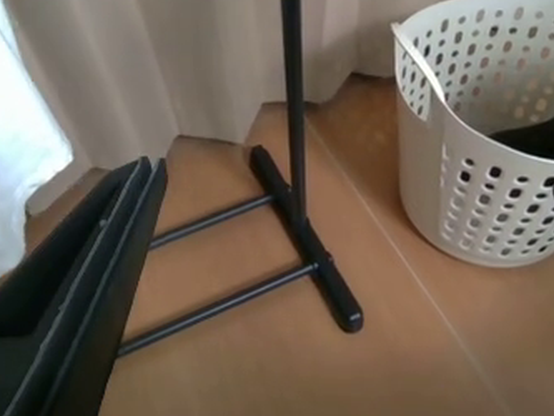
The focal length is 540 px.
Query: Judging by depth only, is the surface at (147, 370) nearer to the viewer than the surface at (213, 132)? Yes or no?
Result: yes
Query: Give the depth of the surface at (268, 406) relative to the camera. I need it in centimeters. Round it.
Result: around 80 cm
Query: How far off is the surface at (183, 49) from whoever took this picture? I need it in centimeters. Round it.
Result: around 91 cm
